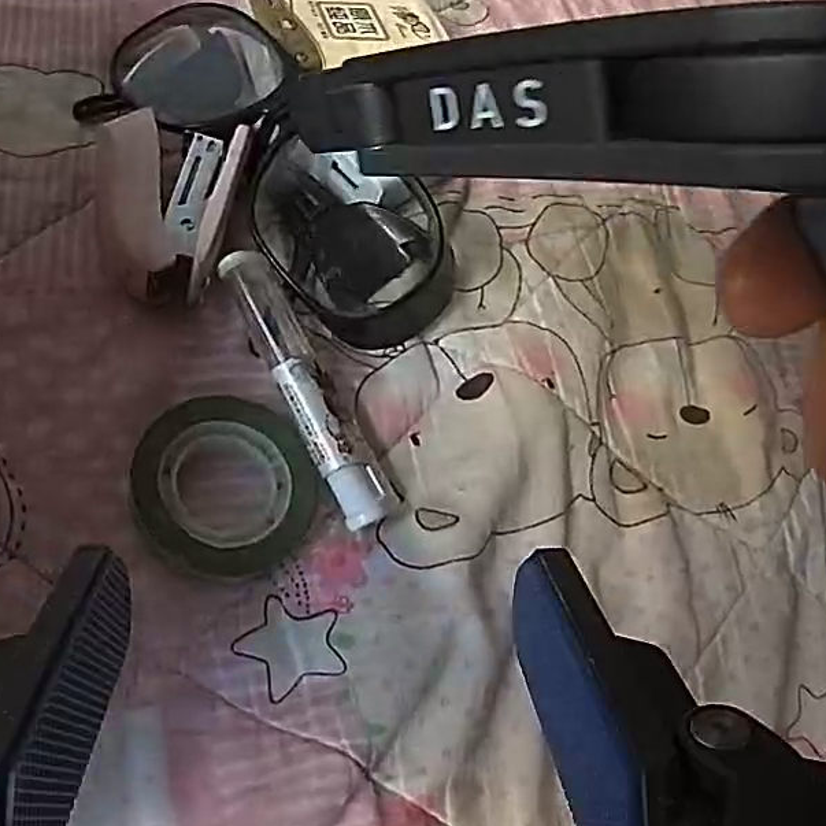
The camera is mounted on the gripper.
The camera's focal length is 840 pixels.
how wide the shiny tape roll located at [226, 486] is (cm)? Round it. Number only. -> 5
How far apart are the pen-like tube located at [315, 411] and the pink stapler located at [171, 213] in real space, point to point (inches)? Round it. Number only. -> 3
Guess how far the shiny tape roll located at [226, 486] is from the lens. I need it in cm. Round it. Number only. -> 21
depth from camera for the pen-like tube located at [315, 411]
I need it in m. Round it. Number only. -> 0.22
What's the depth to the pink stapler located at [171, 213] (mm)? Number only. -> 234
